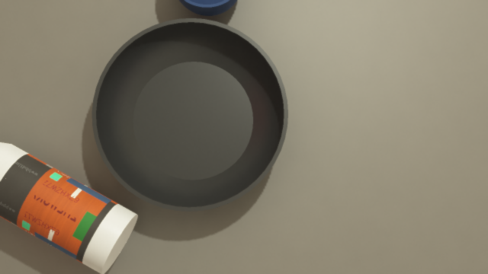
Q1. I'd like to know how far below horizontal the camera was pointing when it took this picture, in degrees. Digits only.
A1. 82

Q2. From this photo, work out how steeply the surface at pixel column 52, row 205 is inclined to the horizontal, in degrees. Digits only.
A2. 8

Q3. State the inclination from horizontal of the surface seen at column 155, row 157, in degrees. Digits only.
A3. 0

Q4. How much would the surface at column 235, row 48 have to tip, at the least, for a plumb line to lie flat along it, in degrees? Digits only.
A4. 35

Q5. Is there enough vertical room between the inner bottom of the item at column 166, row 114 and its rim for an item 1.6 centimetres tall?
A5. yes

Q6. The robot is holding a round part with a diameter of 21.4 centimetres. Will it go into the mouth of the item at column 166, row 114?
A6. no

